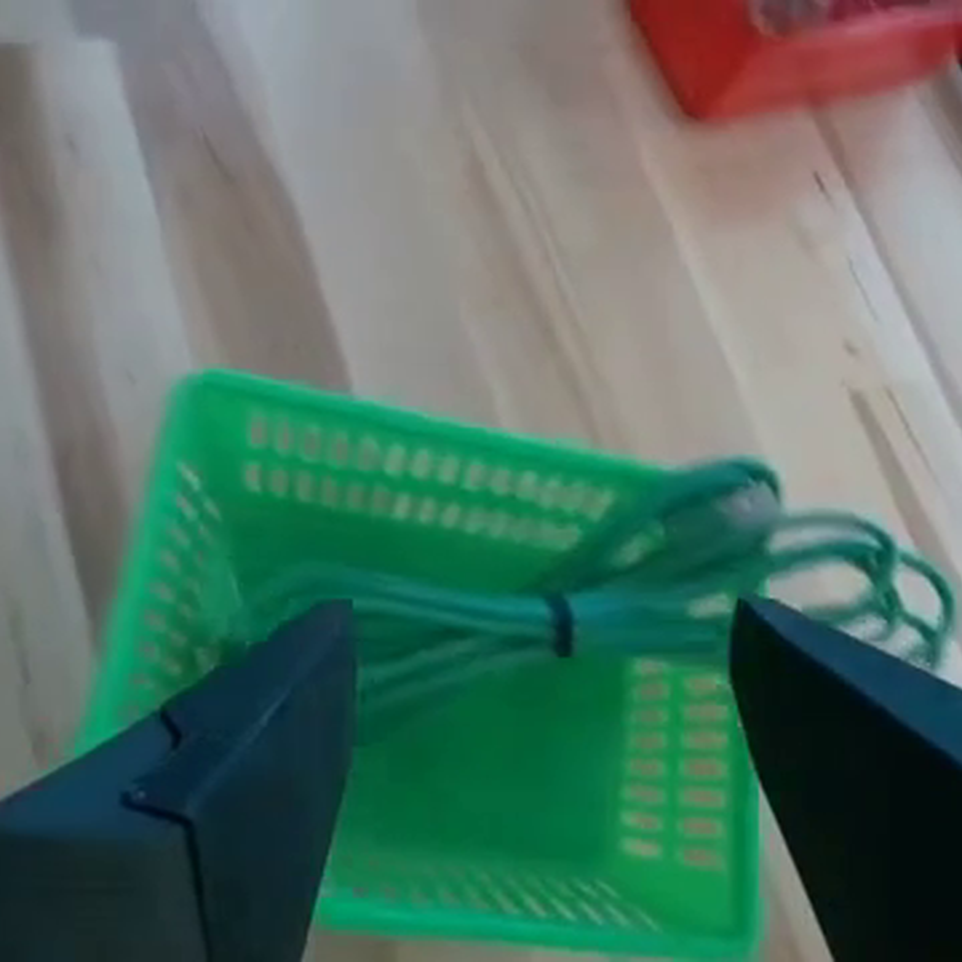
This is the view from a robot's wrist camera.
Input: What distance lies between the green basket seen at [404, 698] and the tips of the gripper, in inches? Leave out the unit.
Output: 4.1
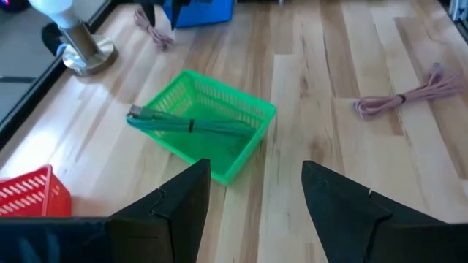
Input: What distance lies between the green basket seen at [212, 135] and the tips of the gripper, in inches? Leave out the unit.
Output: 7.9
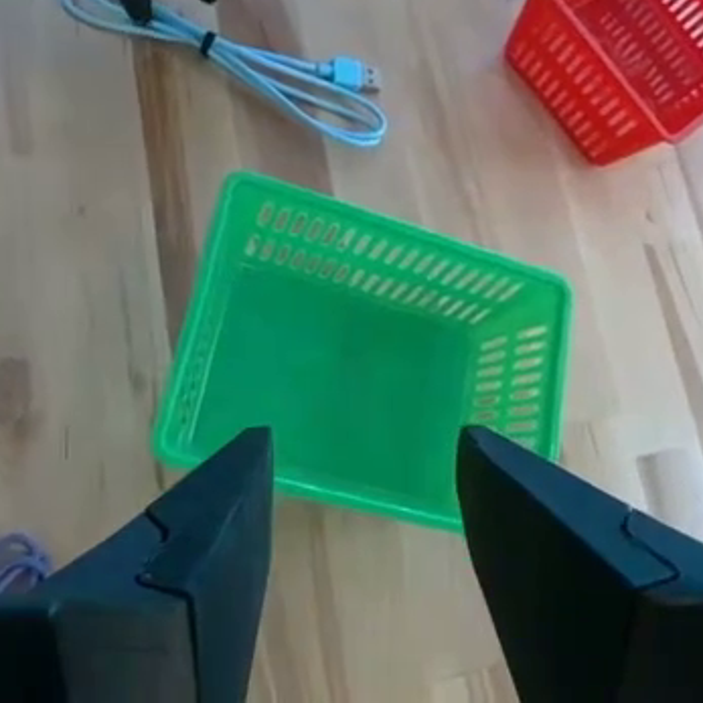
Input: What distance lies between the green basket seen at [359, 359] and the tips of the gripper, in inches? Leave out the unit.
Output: 7.6
